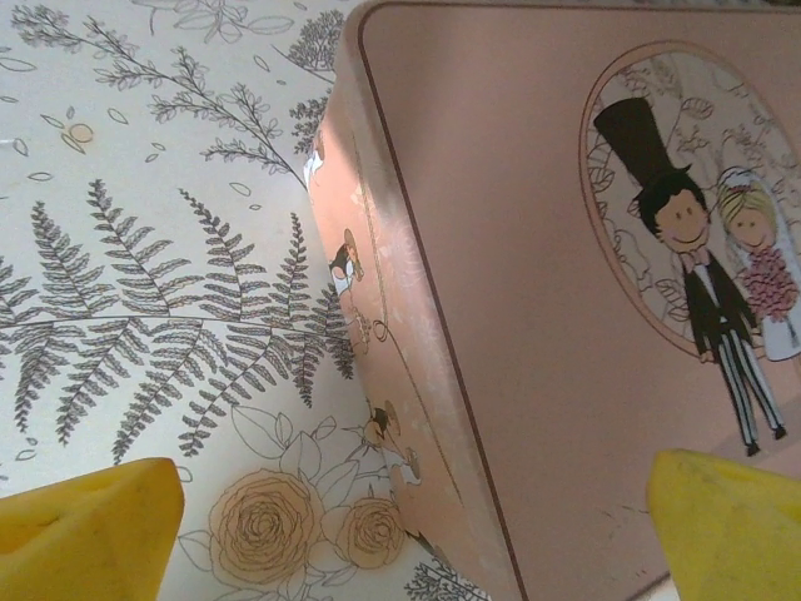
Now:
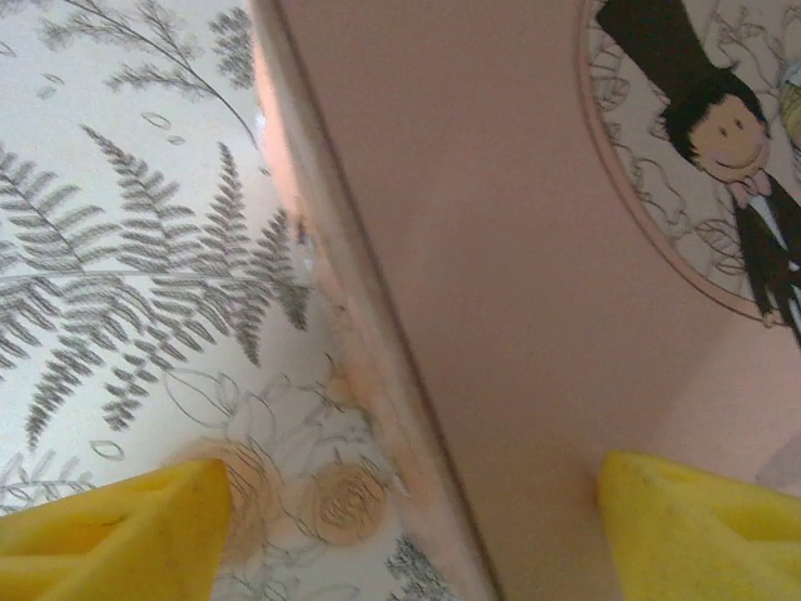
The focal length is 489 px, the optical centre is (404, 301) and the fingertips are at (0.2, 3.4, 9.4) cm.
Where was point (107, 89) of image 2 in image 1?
[201, 158]
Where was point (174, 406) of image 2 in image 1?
[238, 438]
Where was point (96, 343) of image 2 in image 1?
[177, 379]
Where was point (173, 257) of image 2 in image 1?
[245, 307]
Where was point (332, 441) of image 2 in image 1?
[367, 476]
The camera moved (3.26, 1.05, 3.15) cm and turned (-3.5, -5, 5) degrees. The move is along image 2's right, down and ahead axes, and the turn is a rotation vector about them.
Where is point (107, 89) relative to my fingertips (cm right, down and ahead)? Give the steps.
Match in image 1: (201, 158)
Lens distortion: small
Corrected for the turn = (201, 158) rotated by (3.5, 5, -5) degrees = (233, 147)
Parallax in x = 233 − 107 = 126 px
Pixels from centre = 233 − 404 = -171 px
Depth = (focal length × move right − pixels from centre × move ahead) / parallax = (489 × 3.26 − (-171) × 3.15) / 126 = (1594.14 − (-538.65)) / 126 = 2132.79 / 126 = 16.9 cm
Right of the camera ≈ -10.4 cm
Down from the camera ≈ -7.4 cm
From the fingertips = (right, down, depth) − fingertips = (-10.4, -7.4, 16.9) − (0.2, 3.4, 9.4) = (-10.6, -10.8, 7.5) cm
Is that point where the fingertips would close? no
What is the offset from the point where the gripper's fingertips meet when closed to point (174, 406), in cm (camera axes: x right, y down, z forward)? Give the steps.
Match in image 1: (238, 438)
Lens distortion: small
Corrected for the turn = (238, 438) rotated by (3.5, 5, -5) degrees = (297, 415)
Parallax in x = 297 − 174 = 123 px
Pixels from centre = 297 − 404 = -107 px
Depth = (focal length × move right − pixels from centre × move ahead) / parallax = (489 × 3.26 − (-107) × 3.15) / 123 = (1594.14 − (-337.05)) / 123 = 1931.19 / 123 = 15.7 cm
Right of the camera = (x − centre x) × depth / focal length = (174 − 404) × 15.7 / 489 = -7.4 cm
Down from the camera = (y − centre y) × depth / focal length = (406 − 301) × 15.7 / 489 = 3.4 cm
From the fingertips = (right, down, depth) − fingertips = (-7.4, 3.4, 15.7) − (0.2, 3.4, 9.4) = (-7.6, 0.0, 6.3) cm
Is that point where the fingertips would close? no
